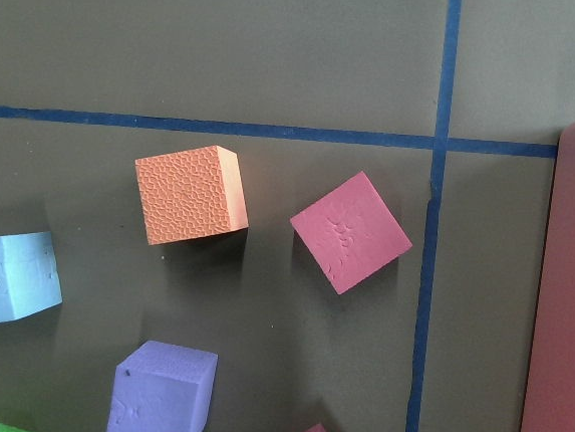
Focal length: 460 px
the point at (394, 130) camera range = 361 mm.
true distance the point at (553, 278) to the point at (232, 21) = 314 mm.
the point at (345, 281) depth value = 312 mm.
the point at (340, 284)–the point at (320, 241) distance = 32 mm.
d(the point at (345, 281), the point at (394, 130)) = 129 mm.
